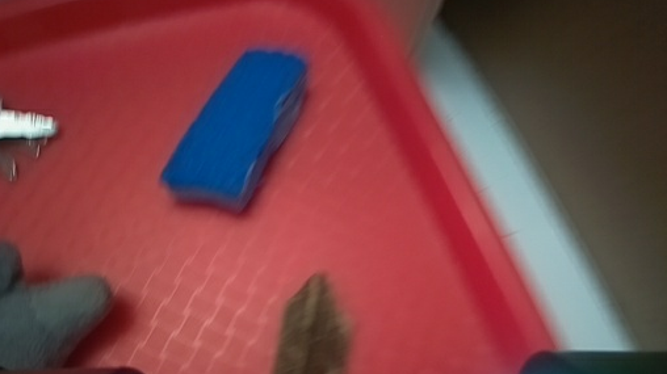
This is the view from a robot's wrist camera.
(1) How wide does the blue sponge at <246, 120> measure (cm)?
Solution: 3.1 cm.
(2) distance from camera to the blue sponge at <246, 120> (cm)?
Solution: 16.2 cm.
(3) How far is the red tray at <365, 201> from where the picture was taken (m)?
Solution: 0.176 m.
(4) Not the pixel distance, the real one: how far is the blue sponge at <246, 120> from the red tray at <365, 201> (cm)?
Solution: 5.6 cm.
